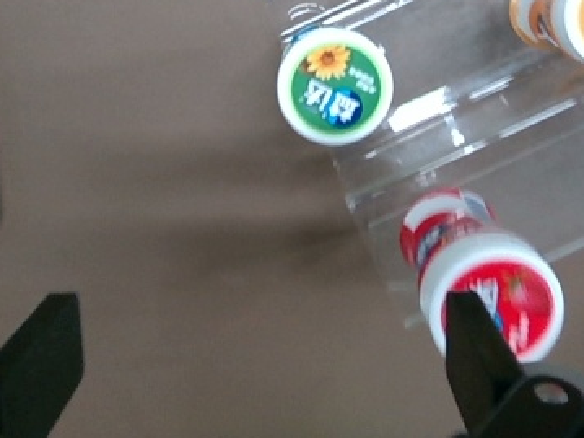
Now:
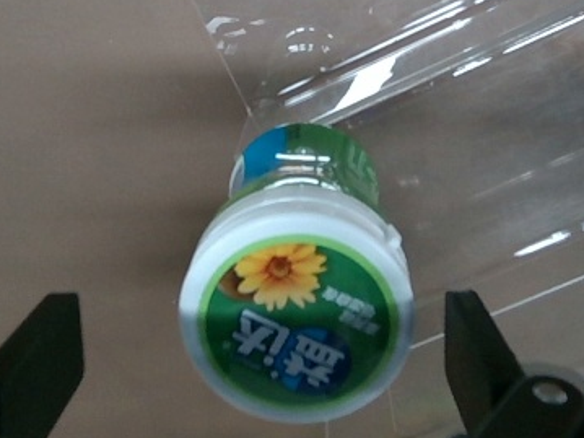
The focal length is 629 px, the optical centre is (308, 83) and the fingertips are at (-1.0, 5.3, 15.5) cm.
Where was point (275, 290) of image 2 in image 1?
[325, 69]
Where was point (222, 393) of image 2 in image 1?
[297, 125]
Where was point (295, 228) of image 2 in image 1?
[335, 38]
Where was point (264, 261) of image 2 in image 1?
[320, 54]
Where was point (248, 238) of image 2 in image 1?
[312, 43]
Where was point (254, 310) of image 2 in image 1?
[315, 80]
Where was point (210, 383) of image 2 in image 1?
[292, 120]
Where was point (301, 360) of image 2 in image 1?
[337, 107]
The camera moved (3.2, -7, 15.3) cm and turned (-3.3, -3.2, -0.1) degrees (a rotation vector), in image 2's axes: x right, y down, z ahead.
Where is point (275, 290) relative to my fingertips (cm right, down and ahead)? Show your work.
In image 1: (325, 69)
Lens distortion: small
Corrected for the turn = (325, 69) rotated by (3.3, 3.2, 0.1) degrees = (360, 33)
Disparity in y = 33 - 290 = -257 px
Pixels from centre = 33 - 83 = -50 px
Depth = (focal length * move down - pixels from centre * move ahead) / disparity = (629 * (-7) - (-50) * 15.3) / (-257) = (-4403 - (-765)) / (-257) = -3638 / (-257) = 14.2 cm
Right of the camera = (x - centre x) * depth / focal length = (275 - 308) * 14.2 / 629 = -0.7 cm
Down from the camera = (y - centre y) * depth / focal length = (290 - 83) * 14.2 / 629 = 4.7 cm
Offset = (right, down, depth) - fingertips = (-0.7, 4.7, 14.2) - (-1.0, 5.3, 15.5) = (0.3, -0.6, -1.3) cm
Between the fingers? yes
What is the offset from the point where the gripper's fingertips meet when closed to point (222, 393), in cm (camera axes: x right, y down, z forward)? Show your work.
In image 1: (297, 125)
Lens distortion: small
Corrected for the turn = (297, 125) rotated by (3.3, 3.2, 0.1) degrees = (332, 89)
Disparity in y = 89 - 393 = -304 px
Pixels from centre = 89 - 83 = 6 px
Depth = (focal length * move down - pixels from centre * move ahead) / disparity = (629 * (-7) - 6 * 15.3) / (-304) = (-4403 - 91.8) / (-304) = -4494.8 / (-304) = 14.8 cm
Right of the camera = (x - centre x) * depth / focal length = (222 - 308) * 14.8 / 629 = -2.0 cm
Down from the camera = (y - centre y) * depth / focal length = (393 - 83) * 14.8 / 629 = 7.3 cm
Offset = (right, down, depth) - fingertips = (-2.0, 7.3, 14.8) - (-1.0, 5.3, 15.5) = (-1.0, 2.0, -0.7) cm
Between the fingers? no
